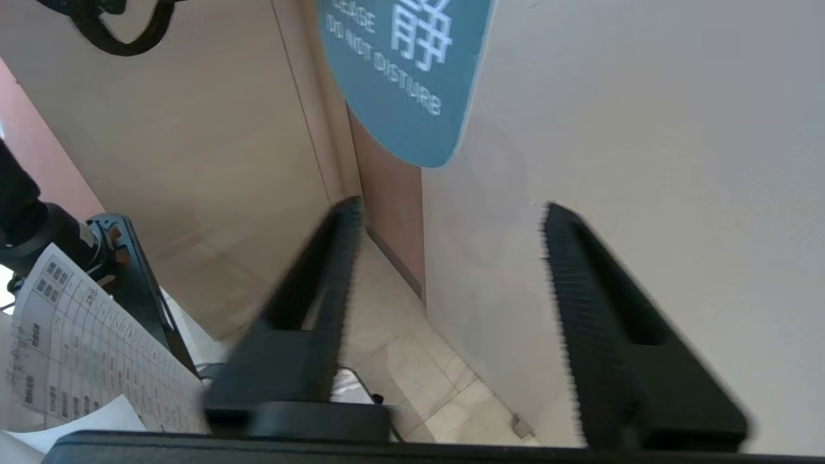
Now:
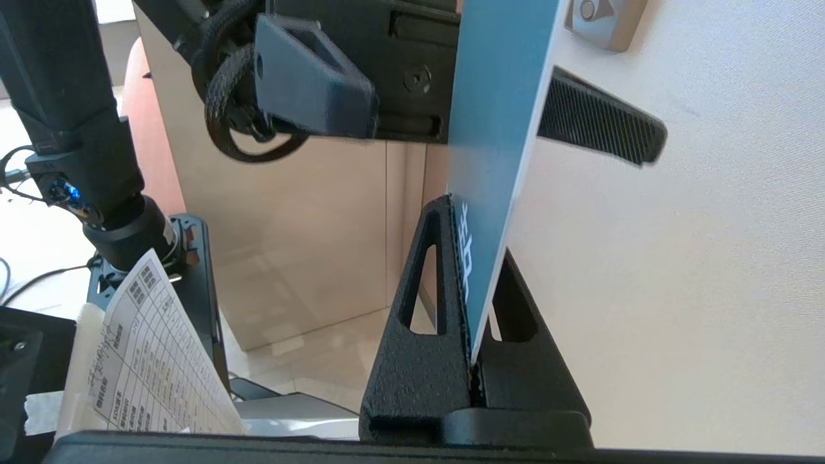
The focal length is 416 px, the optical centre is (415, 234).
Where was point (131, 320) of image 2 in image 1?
[48, 318]
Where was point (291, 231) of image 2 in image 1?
[227, 209]
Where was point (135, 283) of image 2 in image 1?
[42, 281]
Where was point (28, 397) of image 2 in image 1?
out of view
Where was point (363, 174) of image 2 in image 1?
[285, 135]
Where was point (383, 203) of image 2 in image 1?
[315, 161]
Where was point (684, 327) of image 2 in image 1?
[598, 200]
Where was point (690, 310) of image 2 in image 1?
[600, 182]
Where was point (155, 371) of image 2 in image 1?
[95, 362]
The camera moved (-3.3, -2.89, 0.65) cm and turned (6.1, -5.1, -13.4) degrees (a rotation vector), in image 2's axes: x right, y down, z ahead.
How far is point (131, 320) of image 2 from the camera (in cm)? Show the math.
In image 1: (48, 318)
Lens distortion: small
With the camera's turn undone = (48, 318) rotated by (-6.1, 5.1, 13.4) degrees = (90, 278)
Shift in y = 278 - 320 = -42 px
Pixels from centre = 278 - 234 = 44 px
Depth = (focal length * move down - pixels from centre * move ahead) / shift = (416 * (-2.89) - 44 * 0.65) / (-42) = (-1202.24 - 28.6) / (-42) = -1230.84 / (-42) = 29.3 cm
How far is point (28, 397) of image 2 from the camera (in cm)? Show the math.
In image 1: out of view, so can't triangulate
Depth ≈ 20.5 cm
